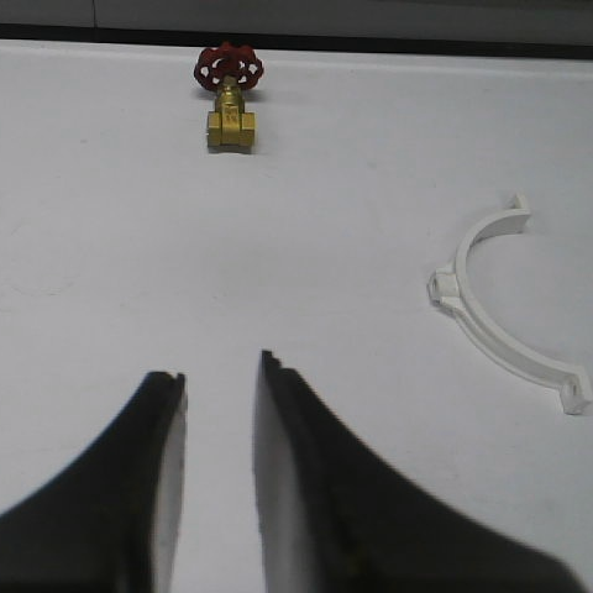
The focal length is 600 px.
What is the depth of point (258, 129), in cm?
46.6
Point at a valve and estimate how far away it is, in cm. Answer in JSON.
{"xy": [227, 68], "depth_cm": 46.0}
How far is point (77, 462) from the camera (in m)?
0.08
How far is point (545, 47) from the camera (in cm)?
54.4
